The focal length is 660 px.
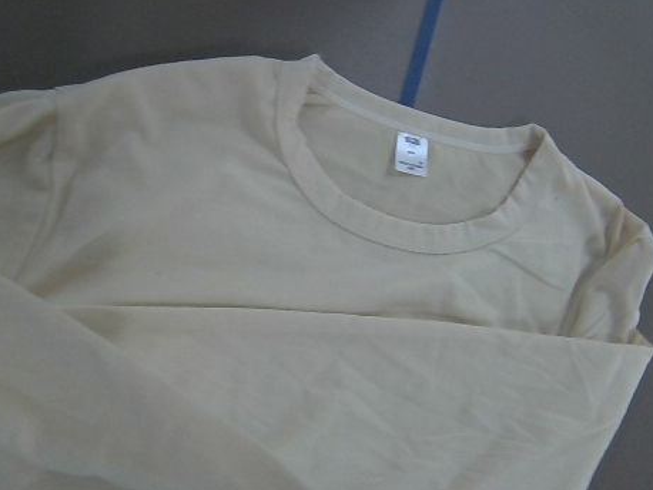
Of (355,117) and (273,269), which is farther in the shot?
(355,117)

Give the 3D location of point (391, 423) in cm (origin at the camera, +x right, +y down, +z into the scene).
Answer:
(3.7, 10.3, 37.7)

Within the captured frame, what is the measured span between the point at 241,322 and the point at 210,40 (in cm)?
16.0

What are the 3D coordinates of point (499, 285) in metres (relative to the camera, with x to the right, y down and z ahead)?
(0.112, 0.026, 0.429)

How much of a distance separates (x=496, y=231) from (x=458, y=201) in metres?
0.032

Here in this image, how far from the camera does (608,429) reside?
0.429 metres

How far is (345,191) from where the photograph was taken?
39.8cm

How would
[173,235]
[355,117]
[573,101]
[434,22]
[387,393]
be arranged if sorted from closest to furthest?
[173,235] → [387,393] → [355,117] → [434,22] → [573,101]

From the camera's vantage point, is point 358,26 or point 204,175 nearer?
point 204,175

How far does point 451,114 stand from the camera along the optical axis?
44.0 centimetres

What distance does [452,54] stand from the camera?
445 mm

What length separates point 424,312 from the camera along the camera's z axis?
0.402 meters

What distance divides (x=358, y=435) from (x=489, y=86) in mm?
250

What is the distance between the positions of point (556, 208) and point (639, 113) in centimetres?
12.8

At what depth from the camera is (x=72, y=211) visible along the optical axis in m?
0.335

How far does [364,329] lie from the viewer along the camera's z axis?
37.9 centimetres

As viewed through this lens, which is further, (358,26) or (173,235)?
(358,26)

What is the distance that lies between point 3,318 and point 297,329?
0.155 metres

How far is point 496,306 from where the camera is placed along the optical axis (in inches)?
16.70

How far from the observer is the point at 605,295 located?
45.4 centimetres

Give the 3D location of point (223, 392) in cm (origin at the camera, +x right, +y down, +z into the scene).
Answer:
(-5.4, 7.7, 34.4)

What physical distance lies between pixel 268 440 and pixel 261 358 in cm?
4.4

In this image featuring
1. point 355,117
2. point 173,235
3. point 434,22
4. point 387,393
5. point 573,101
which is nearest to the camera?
point 173,235
